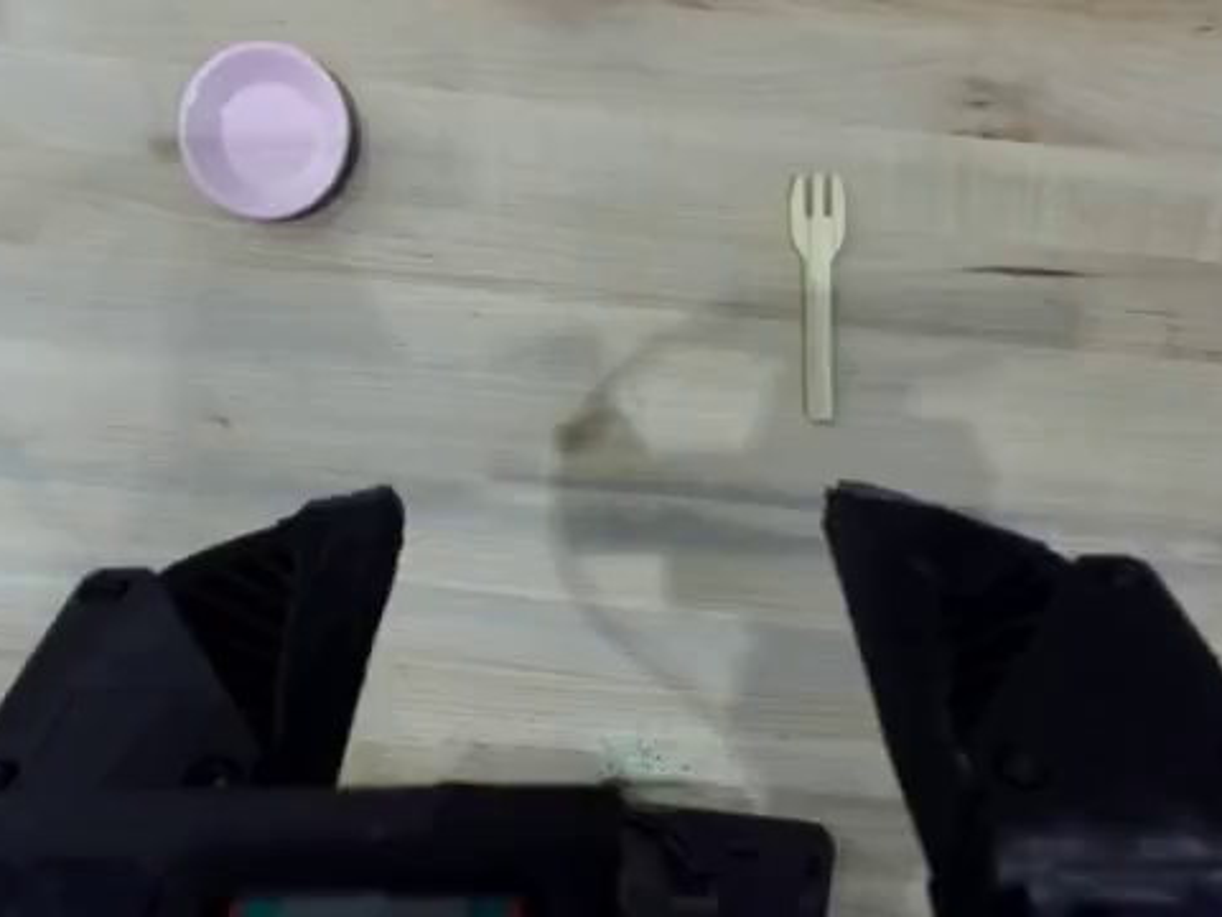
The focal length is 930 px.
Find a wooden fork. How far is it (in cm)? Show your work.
Position in the image: (815, 255)
Endpoints: (814, 173), (832, 419)
Span in the image = √((832 − 814)² + (419 − 173)²) = 247 px
True span ≈ 11.4 cm
Depth = focal length × true span ÷ span in the image = 930 × 11.4 ÷ 247 = 42.9 cm
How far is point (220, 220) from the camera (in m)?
0.442
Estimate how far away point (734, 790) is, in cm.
46.1
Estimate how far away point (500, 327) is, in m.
0.442
